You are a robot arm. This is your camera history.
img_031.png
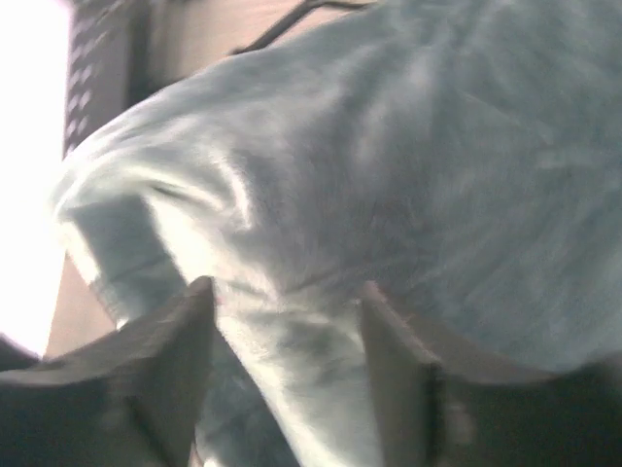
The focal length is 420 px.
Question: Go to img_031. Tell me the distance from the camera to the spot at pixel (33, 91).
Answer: 26.7 in

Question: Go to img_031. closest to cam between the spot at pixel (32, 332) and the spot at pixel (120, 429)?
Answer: the spot at pixel (120, 429)

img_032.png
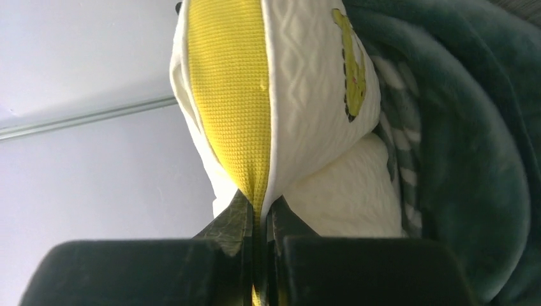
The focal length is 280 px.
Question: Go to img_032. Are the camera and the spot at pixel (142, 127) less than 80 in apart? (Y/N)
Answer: Y

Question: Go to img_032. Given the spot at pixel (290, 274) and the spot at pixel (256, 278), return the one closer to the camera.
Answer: the spot at pixel (290, 274)

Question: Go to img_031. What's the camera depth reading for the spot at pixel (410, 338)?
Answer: 3.6 in

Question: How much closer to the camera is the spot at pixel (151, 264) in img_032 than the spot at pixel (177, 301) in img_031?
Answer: 3.2 in

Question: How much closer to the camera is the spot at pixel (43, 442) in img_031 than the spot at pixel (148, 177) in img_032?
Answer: 34.4 in

